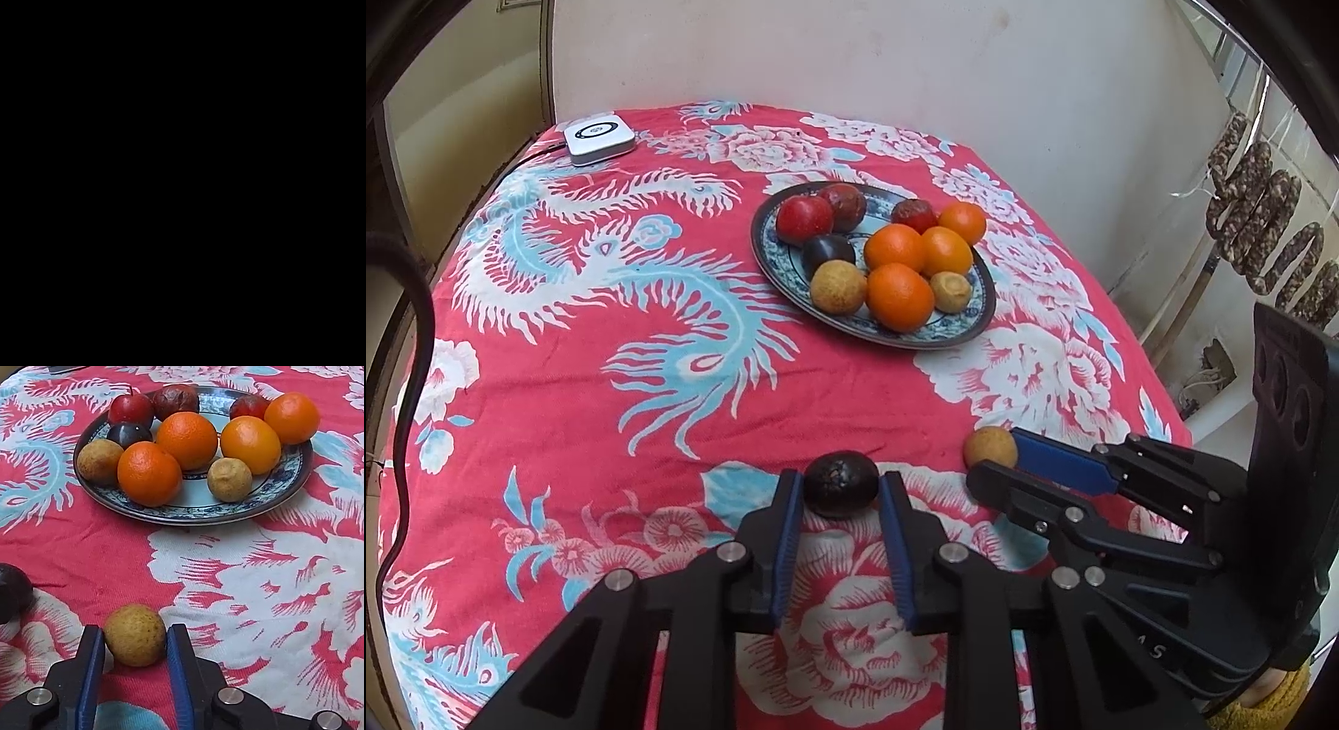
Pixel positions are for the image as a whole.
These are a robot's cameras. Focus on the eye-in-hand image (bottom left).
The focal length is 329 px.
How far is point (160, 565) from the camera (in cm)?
15.3
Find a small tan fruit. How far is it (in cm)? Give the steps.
Position in the image: (135, 634)
Edges: (126, 604), (147, 667)
Size in the image = √((147 - 126)² + (667 - 604)²) = 66 px
Real size ≈ 2.5 cm
Depth = focal length · real size / size in the image = 329 · 2.5 / 66 = 12.5 cm
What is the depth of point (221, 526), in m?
0.164
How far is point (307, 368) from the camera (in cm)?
28.3
